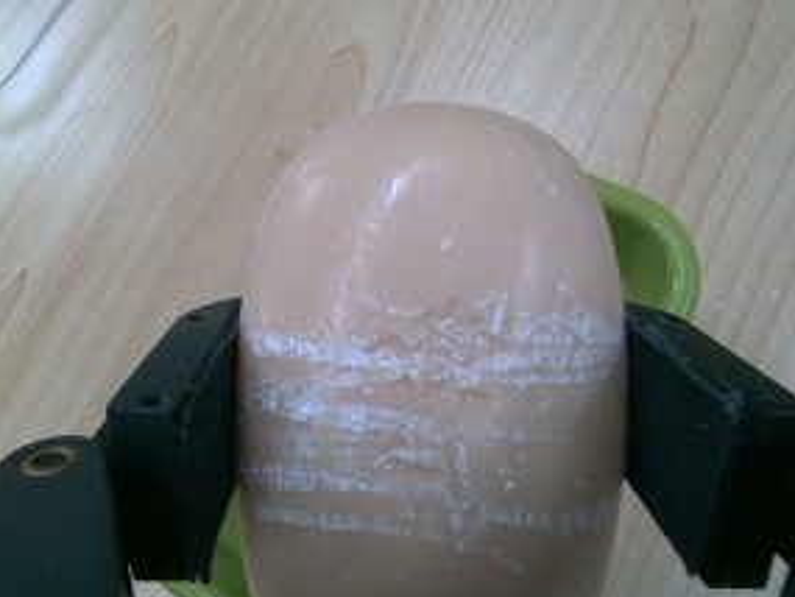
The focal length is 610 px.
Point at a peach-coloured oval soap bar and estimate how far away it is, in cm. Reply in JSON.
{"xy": [430, 458], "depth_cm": 7.2}
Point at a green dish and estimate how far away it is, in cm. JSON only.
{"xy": [651, 244], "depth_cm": 13.3}
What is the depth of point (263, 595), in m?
0.080
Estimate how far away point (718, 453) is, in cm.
6.7
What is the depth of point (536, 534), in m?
0.072
